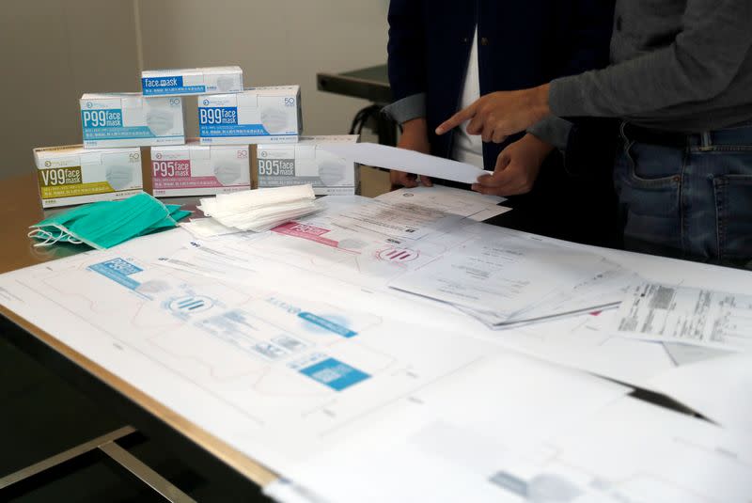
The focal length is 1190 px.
The z-distance from the camera to the white face mask box at (86, 174) is 7 ft.
The camera is separated from the folded green mask at (108, 223) by 6 ft.
Comparing the white paper document at (516, 278) and the blue face mask box at (131, 120), the smaller distance from the camera belongs to the white paper document.
The camera's distance to the paper held in hand comes out to 6 ft.
In this image, the depth of the spot at pixel (740, 20) is roughly 5 ft.
